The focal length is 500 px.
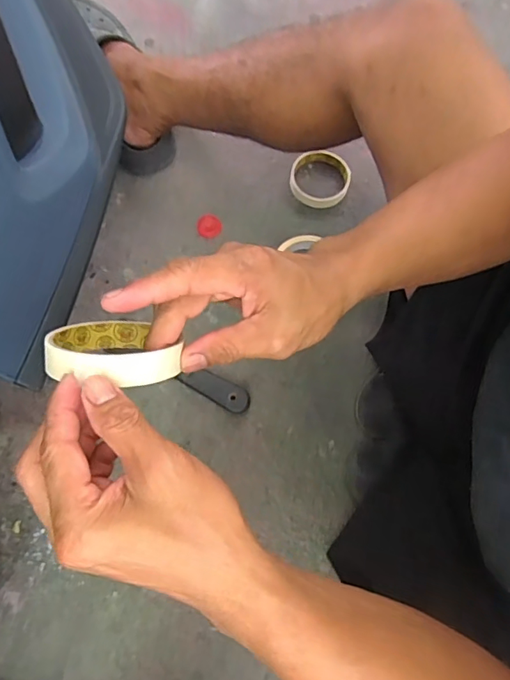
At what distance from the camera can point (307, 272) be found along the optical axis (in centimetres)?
31.0

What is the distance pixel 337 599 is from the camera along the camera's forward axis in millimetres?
276

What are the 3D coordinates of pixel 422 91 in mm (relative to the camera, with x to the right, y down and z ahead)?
(151, -224, 445)

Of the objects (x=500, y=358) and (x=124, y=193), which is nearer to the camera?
(x=500, y=358)

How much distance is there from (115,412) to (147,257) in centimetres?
45.2

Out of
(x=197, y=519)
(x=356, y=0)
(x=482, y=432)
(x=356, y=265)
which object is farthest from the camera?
(x=356, y=0)

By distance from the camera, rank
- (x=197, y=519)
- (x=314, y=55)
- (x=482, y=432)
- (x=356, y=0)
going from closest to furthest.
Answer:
(x=197, y=519) < (x=482, y=432) < (x=314, y=55) < (x=356, y=0)

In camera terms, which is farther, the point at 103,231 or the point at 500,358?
the point at 103,231

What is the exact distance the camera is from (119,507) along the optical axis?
23.1 centimetres

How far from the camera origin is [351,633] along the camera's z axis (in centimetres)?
25.7

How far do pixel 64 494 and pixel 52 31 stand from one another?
510 mm

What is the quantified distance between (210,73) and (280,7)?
362 millimetres

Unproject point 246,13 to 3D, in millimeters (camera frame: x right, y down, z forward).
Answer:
(-14, -545, 827)

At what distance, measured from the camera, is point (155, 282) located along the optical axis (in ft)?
0.858

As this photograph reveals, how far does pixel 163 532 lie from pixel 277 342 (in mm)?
128

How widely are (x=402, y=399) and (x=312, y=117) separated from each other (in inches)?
13.13

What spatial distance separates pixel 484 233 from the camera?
0.347 metres

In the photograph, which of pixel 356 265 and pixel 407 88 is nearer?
pixel 356 265

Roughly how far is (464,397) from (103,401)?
1.400 ft

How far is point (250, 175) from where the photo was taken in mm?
723

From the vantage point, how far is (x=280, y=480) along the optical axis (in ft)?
1.922

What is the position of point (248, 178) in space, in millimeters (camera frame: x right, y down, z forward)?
(-10, -235, 722)

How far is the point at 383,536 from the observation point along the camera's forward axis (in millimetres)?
545
